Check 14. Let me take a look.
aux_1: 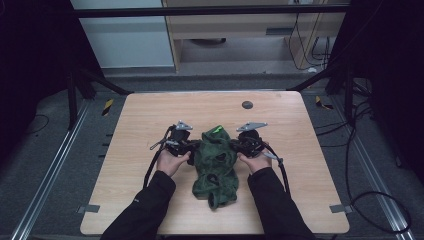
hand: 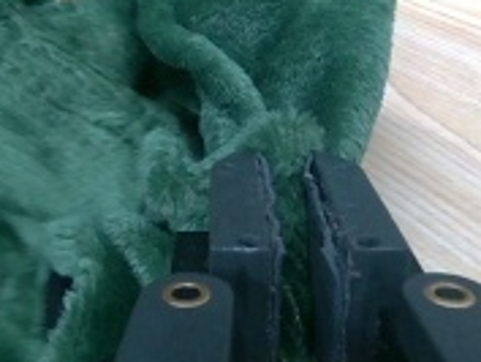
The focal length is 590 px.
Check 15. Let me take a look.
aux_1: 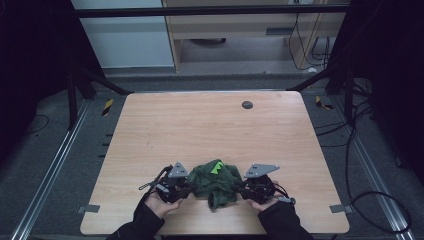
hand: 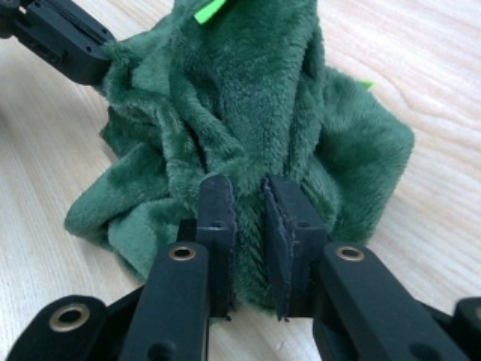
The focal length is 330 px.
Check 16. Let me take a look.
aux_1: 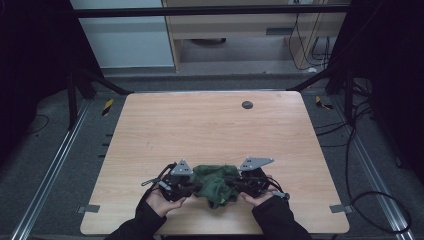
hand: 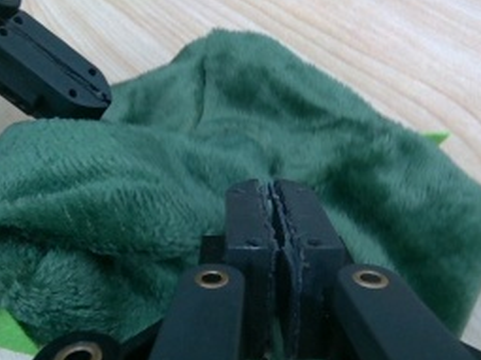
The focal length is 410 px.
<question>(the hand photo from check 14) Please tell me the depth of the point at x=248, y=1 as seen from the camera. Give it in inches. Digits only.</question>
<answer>5</answer>
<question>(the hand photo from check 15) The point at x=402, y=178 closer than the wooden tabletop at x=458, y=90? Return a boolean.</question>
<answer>True</answer>
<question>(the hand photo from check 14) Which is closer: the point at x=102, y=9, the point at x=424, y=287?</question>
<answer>point at x=424, y=287</answer>
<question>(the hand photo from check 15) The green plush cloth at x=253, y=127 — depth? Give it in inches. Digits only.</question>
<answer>4</answer>
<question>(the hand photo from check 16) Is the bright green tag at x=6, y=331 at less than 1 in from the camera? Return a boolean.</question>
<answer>False</answer>
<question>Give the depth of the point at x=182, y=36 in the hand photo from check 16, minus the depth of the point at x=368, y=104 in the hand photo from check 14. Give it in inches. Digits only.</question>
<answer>6</answer>
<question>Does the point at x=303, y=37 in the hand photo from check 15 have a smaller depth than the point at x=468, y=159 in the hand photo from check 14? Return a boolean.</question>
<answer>True</answer>
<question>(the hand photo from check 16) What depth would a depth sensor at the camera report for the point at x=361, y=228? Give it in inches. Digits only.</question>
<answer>4</answer>
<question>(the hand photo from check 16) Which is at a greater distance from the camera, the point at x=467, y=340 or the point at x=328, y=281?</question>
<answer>point at x=467, y=340</answer>
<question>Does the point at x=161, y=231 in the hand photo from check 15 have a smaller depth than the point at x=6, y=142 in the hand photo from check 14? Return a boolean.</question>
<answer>True</answer>
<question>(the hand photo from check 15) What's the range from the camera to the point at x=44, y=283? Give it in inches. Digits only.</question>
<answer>6</answer>
